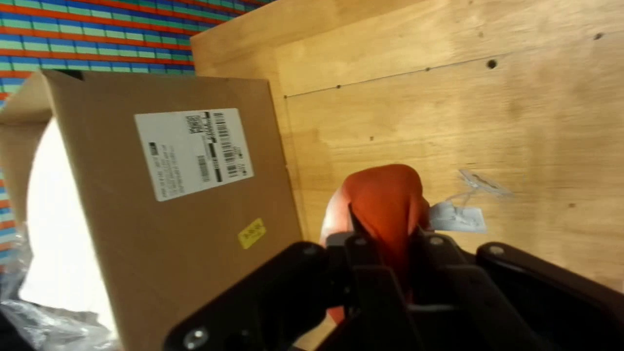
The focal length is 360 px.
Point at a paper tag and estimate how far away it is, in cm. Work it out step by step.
Pixel: (193, 144)
Endpoints: (185, 111), (205, 189)
Size in the image = sqrt((205 - 185)^2 + (189 - 111)^2) = 81 px
True size: about 10.4 cm
Depth = focal length * true size / size in the image = 360 * 10.4 / 81 = 46.2 cm
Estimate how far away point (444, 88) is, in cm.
42.7
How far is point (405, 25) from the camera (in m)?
0.442
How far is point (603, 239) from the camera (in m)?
0.360
